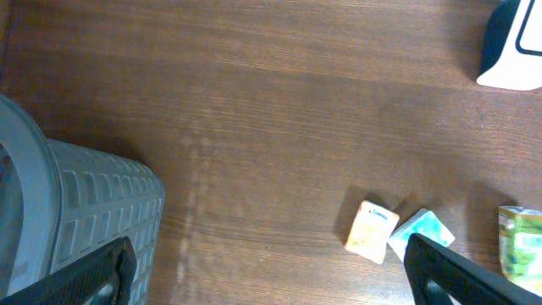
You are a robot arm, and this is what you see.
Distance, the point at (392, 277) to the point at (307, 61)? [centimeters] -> 35.7 cm.
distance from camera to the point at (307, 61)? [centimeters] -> 43.9 cm.
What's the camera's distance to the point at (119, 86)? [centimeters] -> 44.6 cm.
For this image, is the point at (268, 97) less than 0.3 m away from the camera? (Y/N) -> N.
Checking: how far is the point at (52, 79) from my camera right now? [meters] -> 0.451 m.
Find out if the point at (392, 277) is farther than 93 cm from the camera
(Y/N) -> N.
